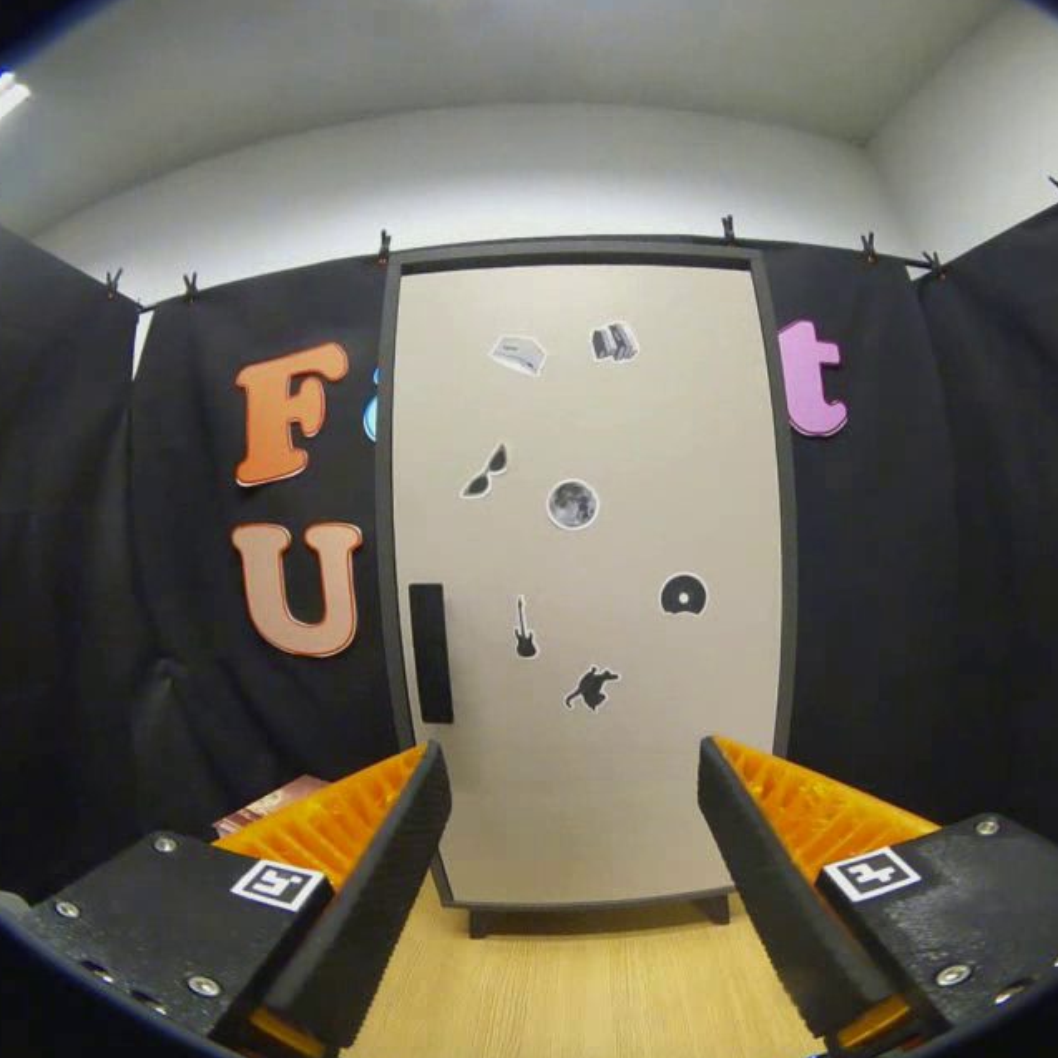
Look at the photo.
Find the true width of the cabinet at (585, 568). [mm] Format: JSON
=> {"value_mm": 358}
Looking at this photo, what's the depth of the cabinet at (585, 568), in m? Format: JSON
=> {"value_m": 0.464}
